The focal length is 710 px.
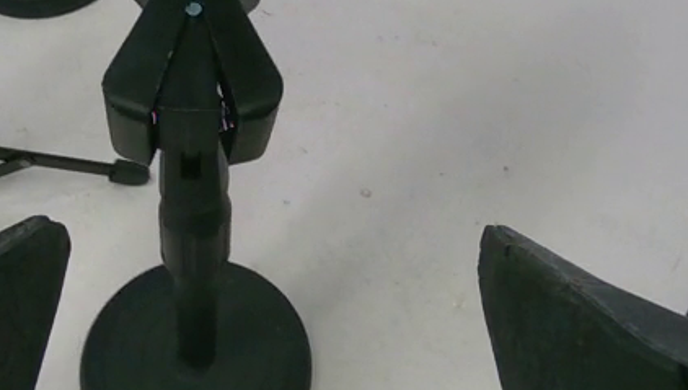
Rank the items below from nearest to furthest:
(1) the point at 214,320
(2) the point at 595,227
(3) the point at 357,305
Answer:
(1) the point at 214,320
(3) the point at 357,305
(2) the point at 595,227

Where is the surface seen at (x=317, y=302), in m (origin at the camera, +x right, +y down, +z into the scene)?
(-0.015, 0.056, 0.374)

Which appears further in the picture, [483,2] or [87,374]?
[483,2]

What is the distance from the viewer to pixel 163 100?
0.159 m

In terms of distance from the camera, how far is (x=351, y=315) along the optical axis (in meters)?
0.372

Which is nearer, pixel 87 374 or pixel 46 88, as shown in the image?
pixel 87 374

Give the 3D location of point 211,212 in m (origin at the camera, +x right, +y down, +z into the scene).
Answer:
(-0.040, 0.005, 0.211)

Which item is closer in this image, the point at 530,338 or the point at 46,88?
the point at 530,338

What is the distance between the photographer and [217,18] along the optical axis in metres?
0.171

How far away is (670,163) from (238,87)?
1.183 ft

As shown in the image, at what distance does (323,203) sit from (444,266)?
0.076m

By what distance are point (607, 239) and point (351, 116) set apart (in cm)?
16.5

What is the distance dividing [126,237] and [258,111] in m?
0.243

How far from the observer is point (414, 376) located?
36.0cm

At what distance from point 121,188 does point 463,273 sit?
0.649 ft

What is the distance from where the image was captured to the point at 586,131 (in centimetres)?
45.3

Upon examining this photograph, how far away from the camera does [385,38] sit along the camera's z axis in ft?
1.570

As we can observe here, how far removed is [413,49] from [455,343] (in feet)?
0.666

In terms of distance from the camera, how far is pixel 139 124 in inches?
6.17

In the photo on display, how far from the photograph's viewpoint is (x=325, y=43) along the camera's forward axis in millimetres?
471

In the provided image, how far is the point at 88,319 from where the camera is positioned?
35.6 cm

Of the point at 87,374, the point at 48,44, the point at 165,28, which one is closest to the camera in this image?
the point at 165,28

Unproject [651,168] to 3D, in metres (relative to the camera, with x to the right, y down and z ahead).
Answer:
(0.186, -0.016, 0.443)
